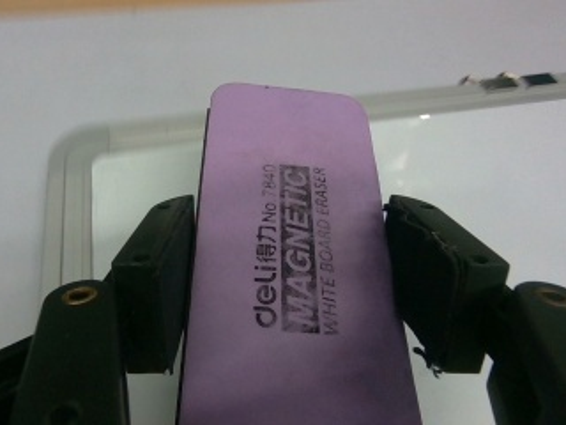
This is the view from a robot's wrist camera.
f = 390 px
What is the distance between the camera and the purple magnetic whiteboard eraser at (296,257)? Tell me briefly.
Depth: 8.6 cm.
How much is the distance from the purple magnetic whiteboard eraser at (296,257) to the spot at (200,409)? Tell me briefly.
Estimated: 3.6 cm.
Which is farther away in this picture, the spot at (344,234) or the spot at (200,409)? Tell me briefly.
The spot at (344,234), I'd say.
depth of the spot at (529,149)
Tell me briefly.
Approximately 19.5 cm.
